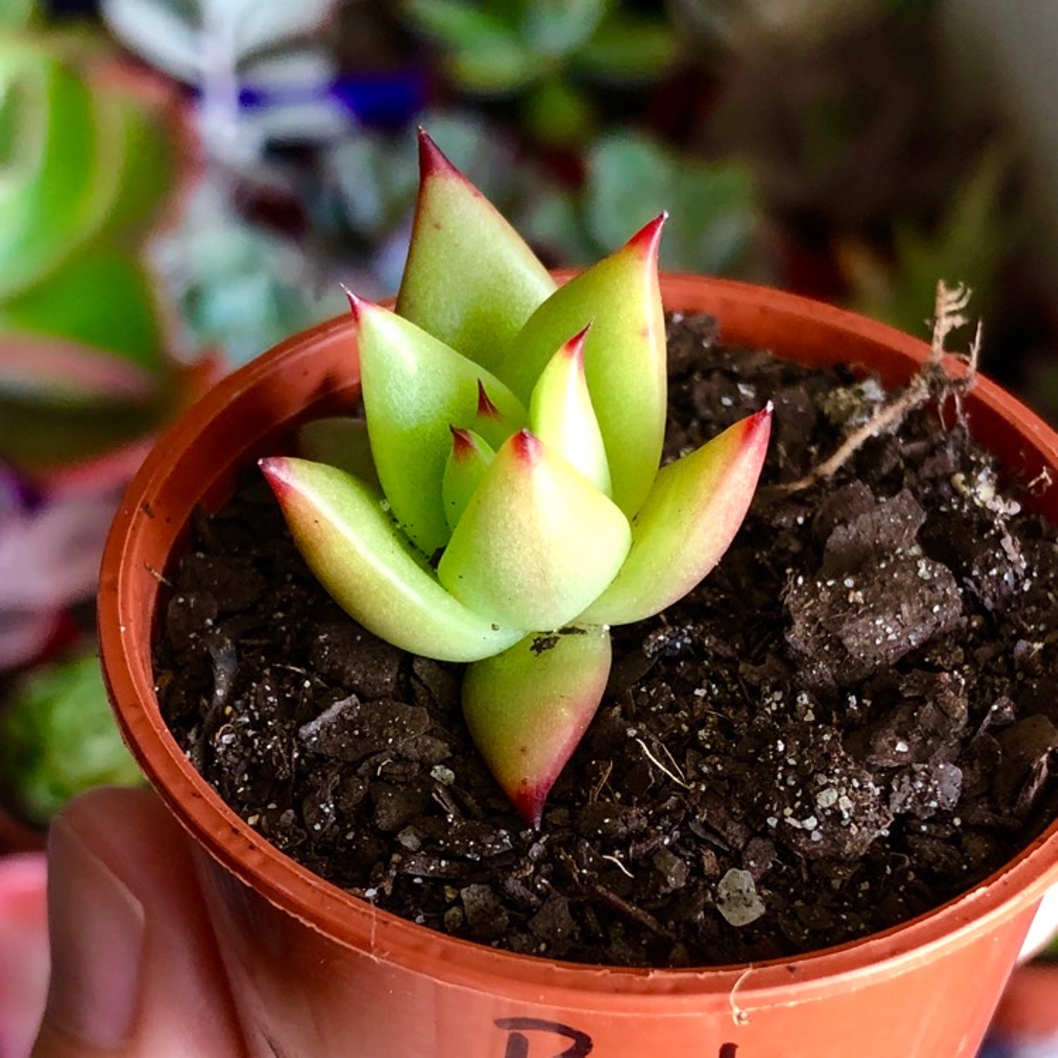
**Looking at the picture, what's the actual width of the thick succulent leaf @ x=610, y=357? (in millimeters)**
11

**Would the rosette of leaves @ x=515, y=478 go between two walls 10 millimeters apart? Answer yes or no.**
no

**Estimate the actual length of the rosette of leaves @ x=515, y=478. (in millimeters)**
46

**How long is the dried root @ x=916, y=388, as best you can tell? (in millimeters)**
19

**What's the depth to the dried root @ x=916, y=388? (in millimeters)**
147

